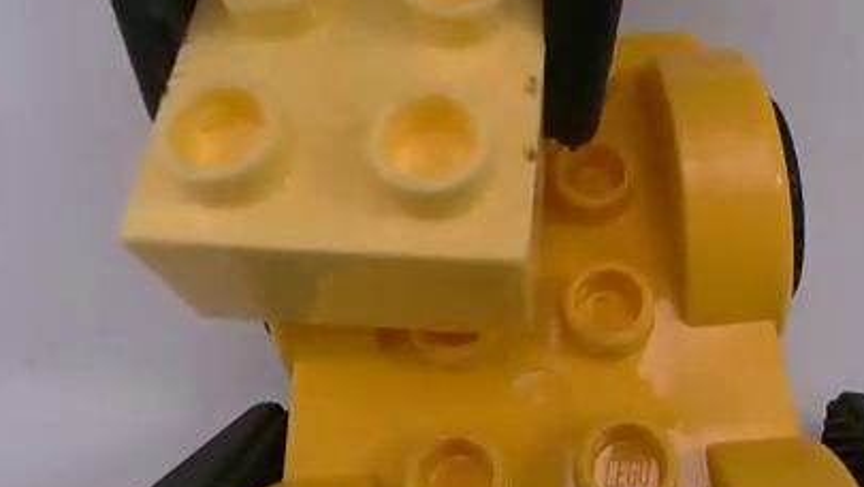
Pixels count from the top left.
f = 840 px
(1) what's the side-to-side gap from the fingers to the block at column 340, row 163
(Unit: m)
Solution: 0.018 metres to the left
